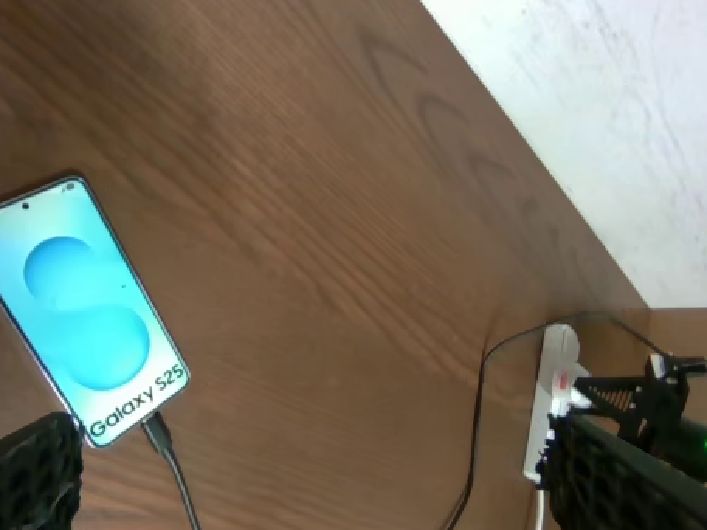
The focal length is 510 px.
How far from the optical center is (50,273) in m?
0.26

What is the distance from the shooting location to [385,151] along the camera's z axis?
484mm

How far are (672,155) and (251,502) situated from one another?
65.4cm

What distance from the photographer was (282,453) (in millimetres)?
377

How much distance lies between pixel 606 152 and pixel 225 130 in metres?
0.55

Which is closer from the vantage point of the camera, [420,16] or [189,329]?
[189,329]

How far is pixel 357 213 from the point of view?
451mm

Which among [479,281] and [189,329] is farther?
[479,281]

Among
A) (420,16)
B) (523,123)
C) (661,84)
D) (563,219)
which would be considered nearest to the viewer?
(420,16)

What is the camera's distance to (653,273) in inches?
37.87

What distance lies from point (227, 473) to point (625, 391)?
1.551ft

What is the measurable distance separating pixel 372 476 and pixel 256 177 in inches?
11.00

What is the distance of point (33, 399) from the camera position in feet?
0.84

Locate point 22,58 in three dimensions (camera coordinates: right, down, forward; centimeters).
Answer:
(-18.2, -11.4, 26.0)

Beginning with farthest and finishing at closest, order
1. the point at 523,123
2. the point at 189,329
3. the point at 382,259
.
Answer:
1. the point at 523,123
2. the point at 382,259
3. the point at 189,329

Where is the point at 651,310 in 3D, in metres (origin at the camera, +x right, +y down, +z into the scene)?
(0.607, 0.094, 1.077)

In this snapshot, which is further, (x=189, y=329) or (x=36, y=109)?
(x=189, y=329)

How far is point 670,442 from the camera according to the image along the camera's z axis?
572 millimetres

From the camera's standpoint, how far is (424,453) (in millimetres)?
504

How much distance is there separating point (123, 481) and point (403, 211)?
0.34 meters

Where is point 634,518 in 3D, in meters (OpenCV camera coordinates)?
(0.041, 0.037, 0.077)

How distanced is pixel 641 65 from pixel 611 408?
14.78 inches

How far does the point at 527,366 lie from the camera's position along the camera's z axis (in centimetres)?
67.4
